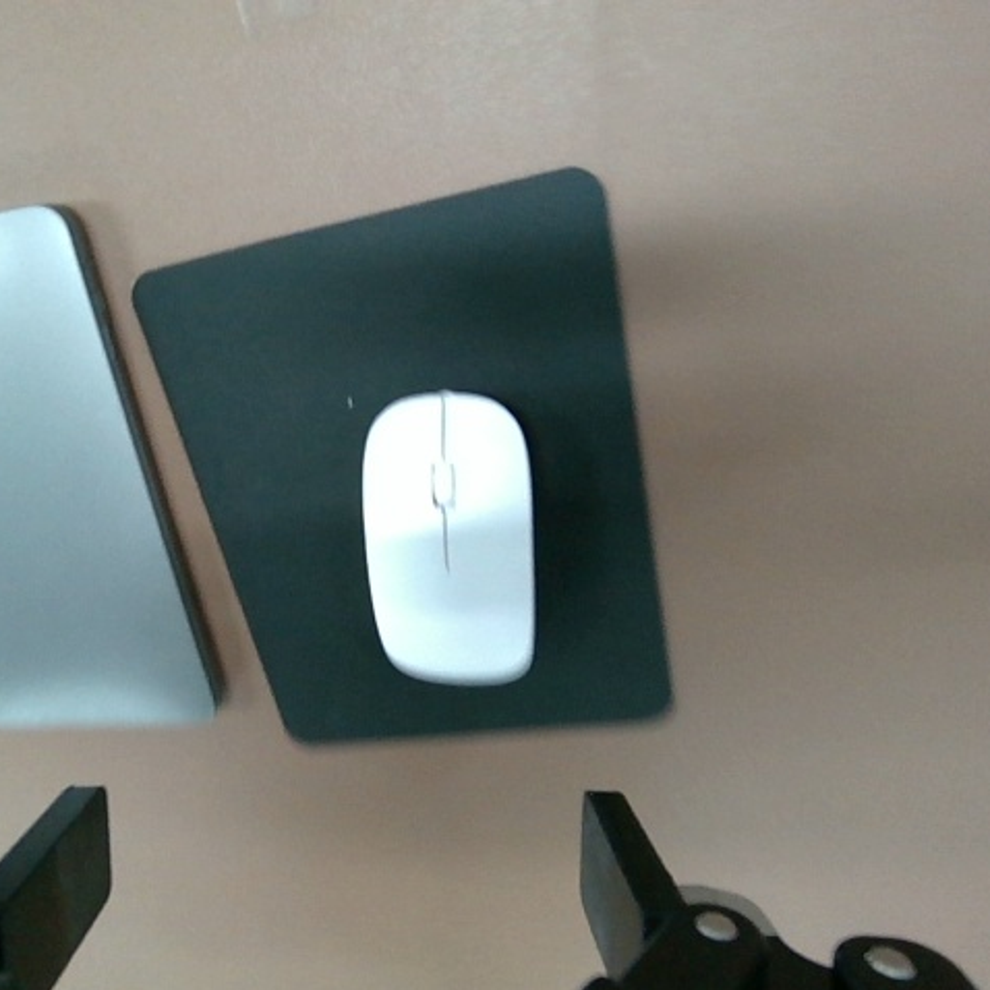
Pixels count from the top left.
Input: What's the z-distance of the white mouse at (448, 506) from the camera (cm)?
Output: ~27.1 centimetres.
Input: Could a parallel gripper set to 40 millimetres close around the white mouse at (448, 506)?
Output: No.
